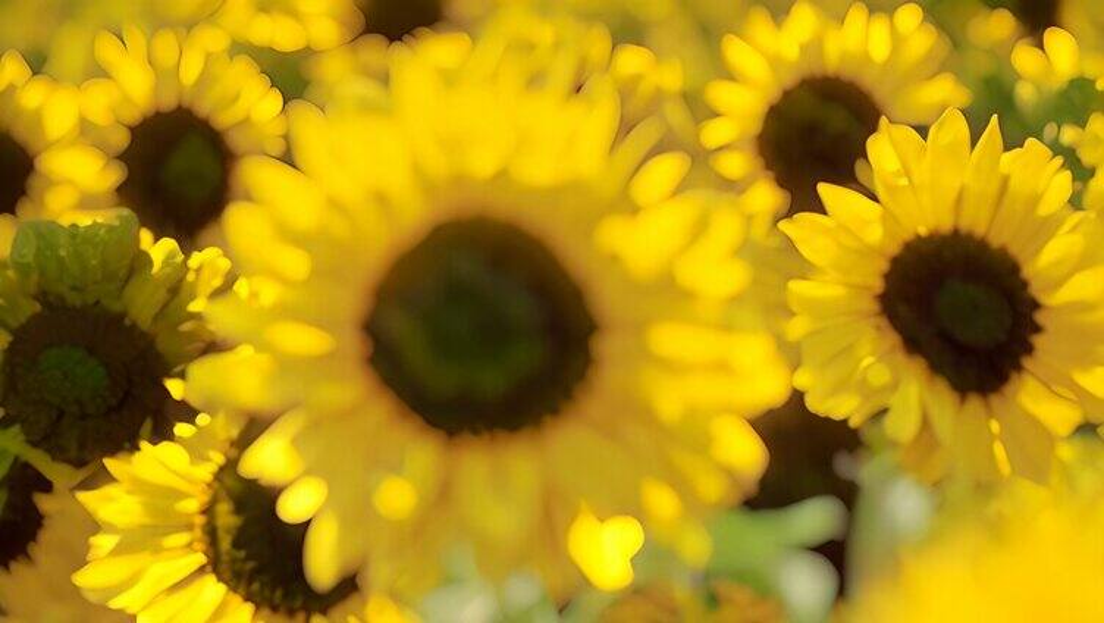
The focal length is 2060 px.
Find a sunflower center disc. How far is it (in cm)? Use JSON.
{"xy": [479, 328], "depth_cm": 54.5}
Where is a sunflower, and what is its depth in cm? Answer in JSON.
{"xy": [491, 326], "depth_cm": 54.6}
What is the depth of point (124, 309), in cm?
60.6
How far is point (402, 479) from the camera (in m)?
0.521
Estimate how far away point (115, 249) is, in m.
0.602
